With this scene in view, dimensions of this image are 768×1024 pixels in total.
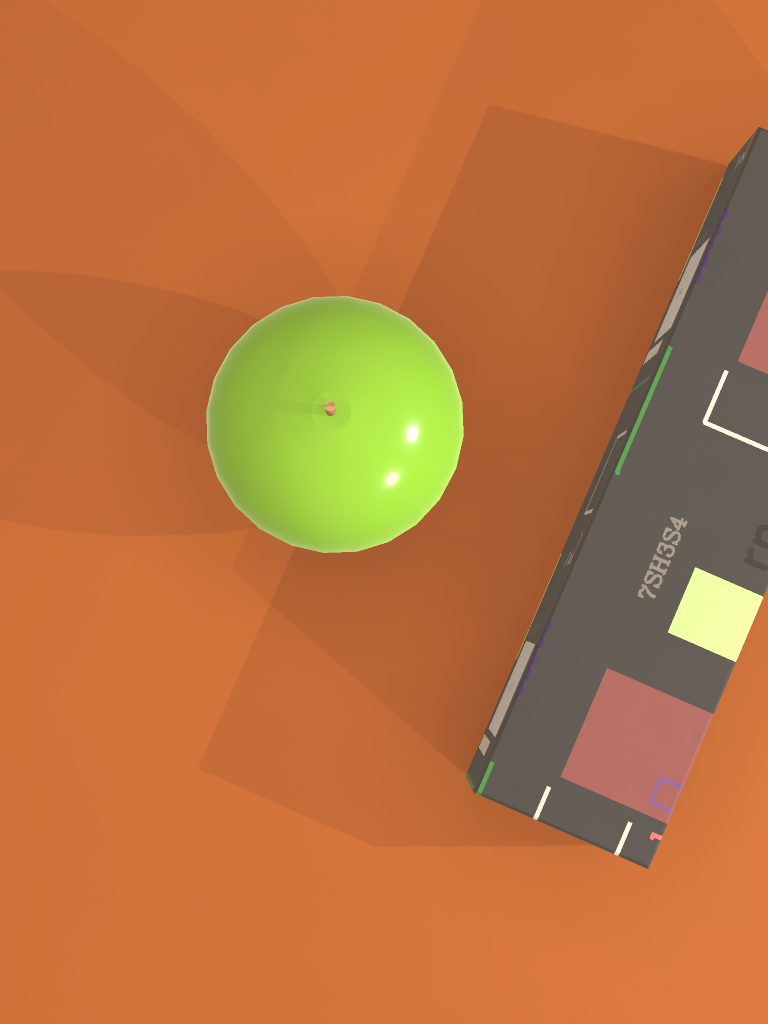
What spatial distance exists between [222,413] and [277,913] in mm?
144

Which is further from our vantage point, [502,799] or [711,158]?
[711,158]

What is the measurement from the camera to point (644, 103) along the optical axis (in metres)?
0.427

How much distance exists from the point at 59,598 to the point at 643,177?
8.10 inches

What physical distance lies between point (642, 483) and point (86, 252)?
0.562ft

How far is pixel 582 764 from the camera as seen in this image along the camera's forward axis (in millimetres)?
381

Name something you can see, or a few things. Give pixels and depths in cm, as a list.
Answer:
- box (653, 561): 38.4 cm

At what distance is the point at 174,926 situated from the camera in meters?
0.415

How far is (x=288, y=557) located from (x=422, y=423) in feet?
0.243

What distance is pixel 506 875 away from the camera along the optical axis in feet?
1.363

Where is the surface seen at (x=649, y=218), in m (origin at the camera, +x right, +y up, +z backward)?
(0.076, 0.084, -0.425)

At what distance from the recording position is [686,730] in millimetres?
381

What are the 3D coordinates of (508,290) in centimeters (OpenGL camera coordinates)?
(3.6, 6.3, -42.4)

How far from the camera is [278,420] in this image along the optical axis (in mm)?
361

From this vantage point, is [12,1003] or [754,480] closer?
[754,480]

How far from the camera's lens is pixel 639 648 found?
38.3 centimetres

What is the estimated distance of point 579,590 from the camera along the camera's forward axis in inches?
15.09
